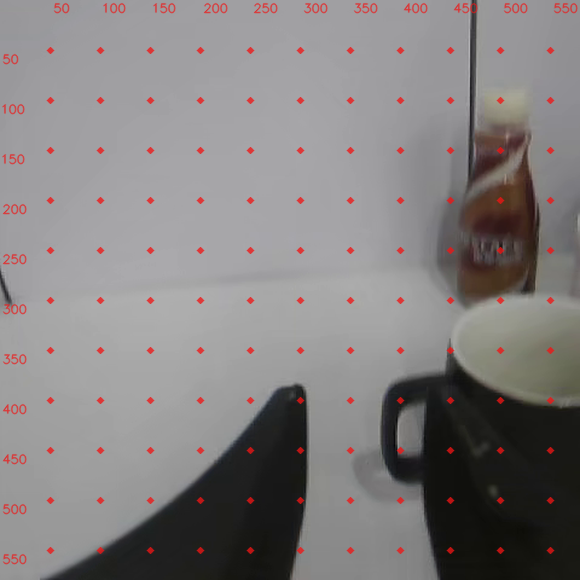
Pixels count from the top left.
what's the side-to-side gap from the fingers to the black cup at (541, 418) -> right: 7.0 centimetres
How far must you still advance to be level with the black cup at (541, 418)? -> 9.3 centimetres
